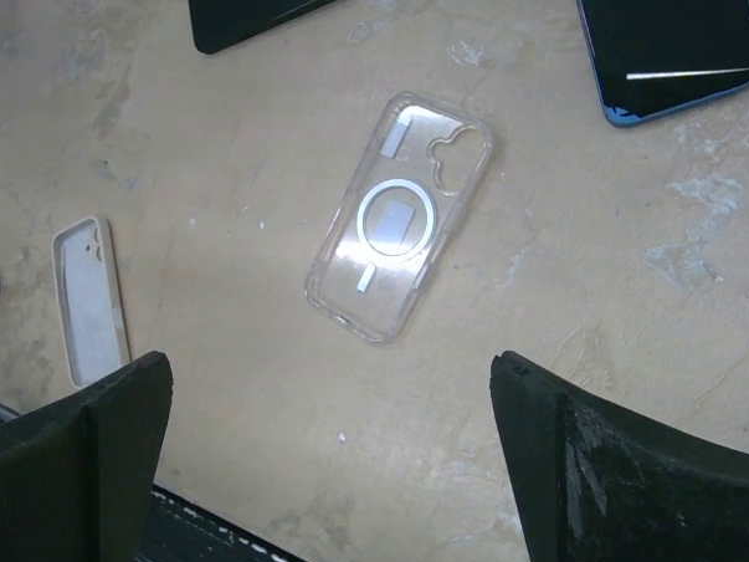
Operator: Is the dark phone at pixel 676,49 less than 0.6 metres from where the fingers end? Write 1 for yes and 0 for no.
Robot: 1
